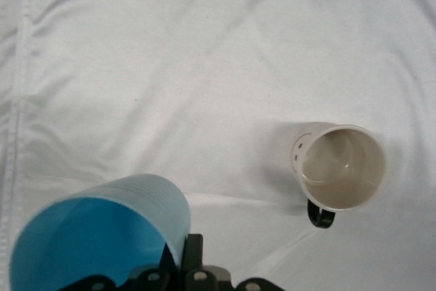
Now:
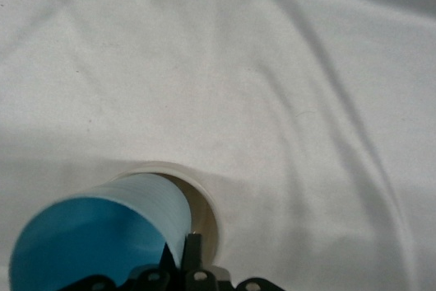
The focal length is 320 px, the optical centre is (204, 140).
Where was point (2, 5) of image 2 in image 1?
[207, 17]
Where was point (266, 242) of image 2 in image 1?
[395, 177]
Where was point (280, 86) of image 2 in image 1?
[409, 63]
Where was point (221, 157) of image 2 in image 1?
[363, 117]
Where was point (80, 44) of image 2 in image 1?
[261, 41]
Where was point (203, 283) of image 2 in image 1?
on the gripper
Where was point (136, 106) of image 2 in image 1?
[301, 83]
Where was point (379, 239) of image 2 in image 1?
out of view
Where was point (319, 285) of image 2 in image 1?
[434, 207]
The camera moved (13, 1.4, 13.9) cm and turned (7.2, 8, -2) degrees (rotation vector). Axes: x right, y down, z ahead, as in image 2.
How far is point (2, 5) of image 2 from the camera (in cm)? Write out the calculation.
In image 1: (207, 17)
Lens distortion: small
Without the rotation = (207, 17) rotated by (-7.2, -8, 2) degrees = (166, 60)
Shift in x = 166 − 2 = 164 px
Pixels from centre = 166 − 204 = -38 px
Depth = (focal length × move right − pixels from centre × move ahead) / shift = (320 × 13 − (-38) × 13.9) / 164 = (4160 − (-528.2)) / 164 = 4688.2 / 164 = 28.6 cm
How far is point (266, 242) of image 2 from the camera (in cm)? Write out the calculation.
In image 1: (395, 177)
Lens distortion: small
Without the rotation = (395, 177) rotated by (-7.2, -8, 2) degrees = (340, 220)
Shift in x = 340 − 266 = 74 px
Pixels from centre = 340 − 204 = 136 px
Depth = (focal length × move right − pixels from centre × move ahead) / shift = (320 × 13 − 136 × 13.9) / 74 = (4160 − 1890.4) / 74 = 2269.6 / 74 = 30.7 cm
